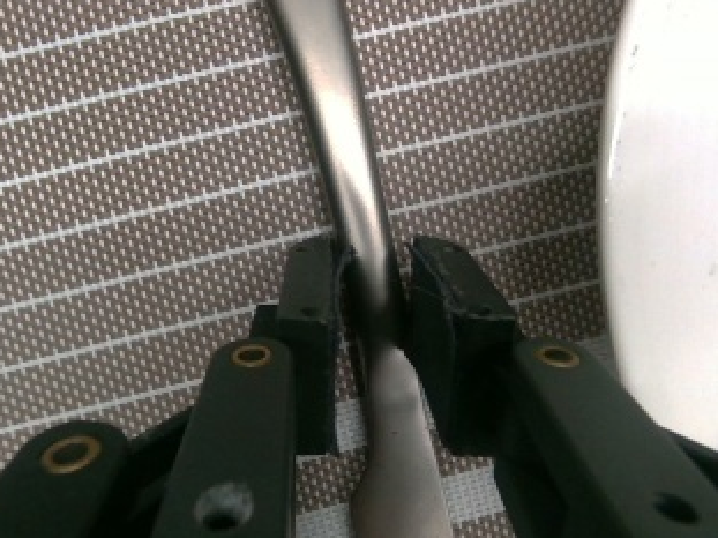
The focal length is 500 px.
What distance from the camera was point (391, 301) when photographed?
10.0cm

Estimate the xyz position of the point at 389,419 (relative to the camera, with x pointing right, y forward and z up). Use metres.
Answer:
(0.006, 0.102, -0.031)

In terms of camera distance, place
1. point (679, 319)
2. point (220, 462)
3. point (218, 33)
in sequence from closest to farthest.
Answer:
1. point (220, 462)
2. point (679, 319)
3. point (218, 33)

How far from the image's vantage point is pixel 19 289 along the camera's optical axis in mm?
105

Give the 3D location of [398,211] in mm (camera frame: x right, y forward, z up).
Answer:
(8, 111, 13)

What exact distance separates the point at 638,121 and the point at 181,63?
0.291 ft

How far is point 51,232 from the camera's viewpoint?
0.344ft

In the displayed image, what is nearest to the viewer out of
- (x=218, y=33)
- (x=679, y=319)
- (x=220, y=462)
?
(x=220, y=462)

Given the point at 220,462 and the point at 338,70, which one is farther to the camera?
the point at 338,70

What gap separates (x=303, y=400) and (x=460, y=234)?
6.0 centimetres

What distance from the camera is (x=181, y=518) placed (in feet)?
0.140

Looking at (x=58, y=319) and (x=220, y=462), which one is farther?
(x=58, y=319)

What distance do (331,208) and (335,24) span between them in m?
0.035

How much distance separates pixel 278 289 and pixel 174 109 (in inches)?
1.79

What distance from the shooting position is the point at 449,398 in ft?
0.255

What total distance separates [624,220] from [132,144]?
0.096m

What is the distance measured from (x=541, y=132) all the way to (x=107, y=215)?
3.86 inches

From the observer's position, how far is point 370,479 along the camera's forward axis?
0.341 ft

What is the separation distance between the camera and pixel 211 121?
108mm

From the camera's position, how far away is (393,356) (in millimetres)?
101

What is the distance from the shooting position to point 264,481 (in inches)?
1.86

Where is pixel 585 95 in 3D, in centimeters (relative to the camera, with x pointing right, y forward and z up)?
(5.0, 11.6, 3.9)

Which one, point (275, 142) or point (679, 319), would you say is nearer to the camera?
point (679, 319)
